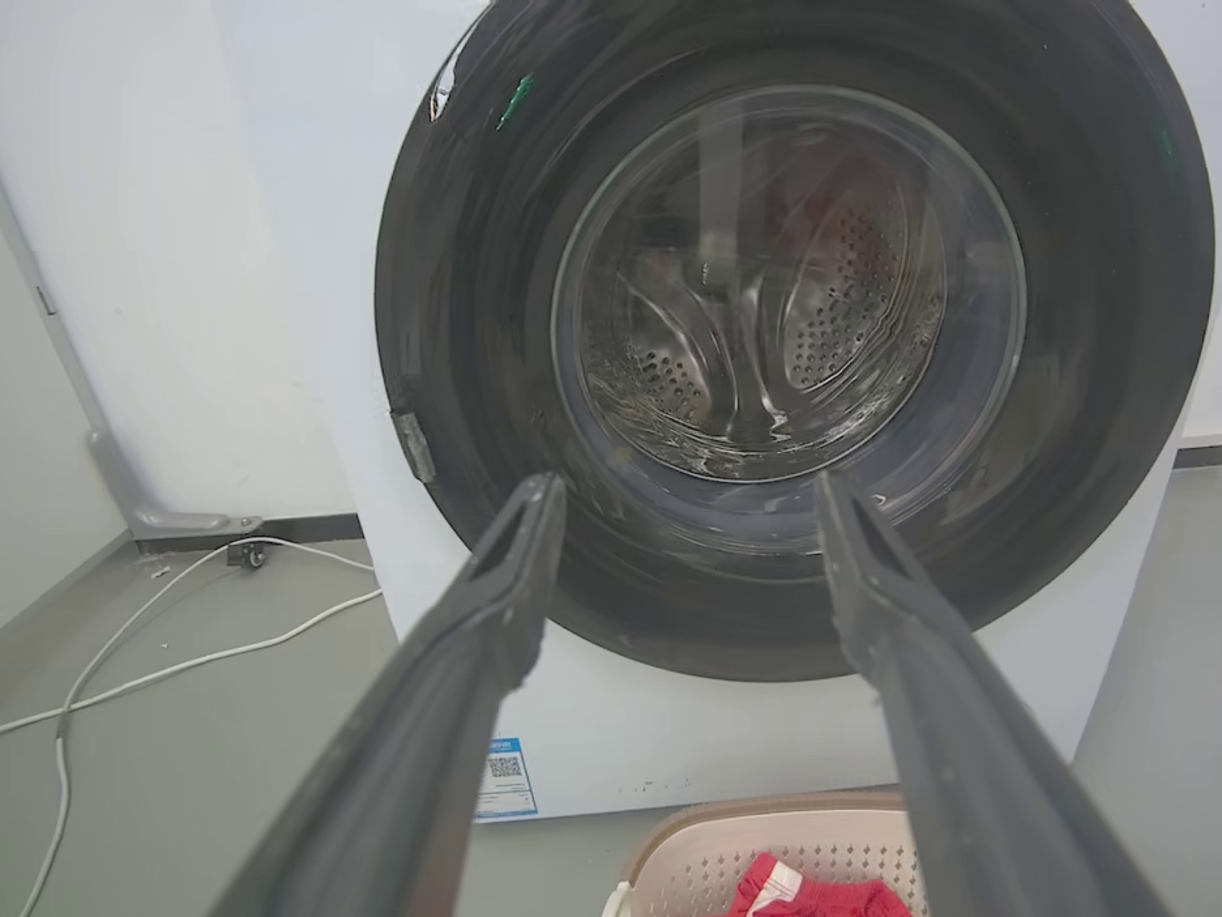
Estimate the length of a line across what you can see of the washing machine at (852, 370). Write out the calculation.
Actual size ≈ 54.7 cm
Endpoints: (331, 422), (1203, 336)
Apparent size = √((1203 - 331)² + (422 - 336)²) = 876 px
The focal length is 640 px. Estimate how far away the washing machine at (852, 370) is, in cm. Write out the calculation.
Depth = focal length · actual size / apparent size = 640 · 54.7 / 876 = 40.0 cm
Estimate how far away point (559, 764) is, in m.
0.580
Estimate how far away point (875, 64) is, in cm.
32.9
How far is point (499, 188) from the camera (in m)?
0.345
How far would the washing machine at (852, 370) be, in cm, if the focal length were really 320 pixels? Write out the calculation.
Depth = focal length · actual size / apparent size = 320 · 54.7 / 876 = 20.0 cm
